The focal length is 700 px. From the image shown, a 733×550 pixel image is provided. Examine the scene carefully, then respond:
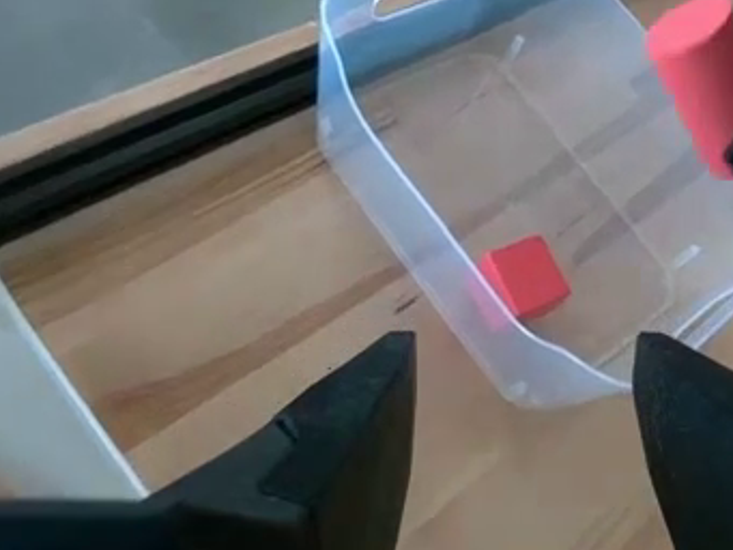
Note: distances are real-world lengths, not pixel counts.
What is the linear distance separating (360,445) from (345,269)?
0.248 m

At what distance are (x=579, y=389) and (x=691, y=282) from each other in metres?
0.133

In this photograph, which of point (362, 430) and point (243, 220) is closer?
point (362, 430)

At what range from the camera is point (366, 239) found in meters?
0.326

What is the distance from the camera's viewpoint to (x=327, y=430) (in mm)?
74

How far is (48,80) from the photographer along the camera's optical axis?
1351 mm

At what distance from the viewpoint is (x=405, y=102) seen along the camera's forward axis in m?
0.360

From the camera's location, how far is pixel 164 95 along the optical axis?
32.0cm

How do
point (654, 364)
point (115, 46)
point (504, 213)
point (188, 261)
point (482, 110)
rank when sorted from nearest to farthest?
point (654, 364) → point (188, 261) → point (504, 213) → point (482, 110) → point (115, 46)

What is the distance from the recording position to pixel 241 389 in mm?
288

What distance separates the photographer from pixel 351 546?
0.069 metres

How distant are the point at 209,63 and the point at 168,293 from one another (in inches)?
4.64

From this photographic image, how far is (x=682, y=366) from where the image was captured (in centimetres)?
8.8

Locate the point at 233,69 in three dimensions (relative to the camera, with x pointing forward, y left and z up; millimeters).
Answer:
(336, 61, 97)

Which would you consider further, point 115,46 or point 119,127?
point 115,46

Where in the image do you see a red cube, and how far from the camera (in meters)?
(521,276), 0.293 meters

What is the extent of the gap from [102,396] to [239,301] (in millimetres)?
62

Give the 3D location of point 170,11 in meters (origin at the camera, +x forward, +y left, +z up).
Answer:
(1.466, 0.392, 0.537)
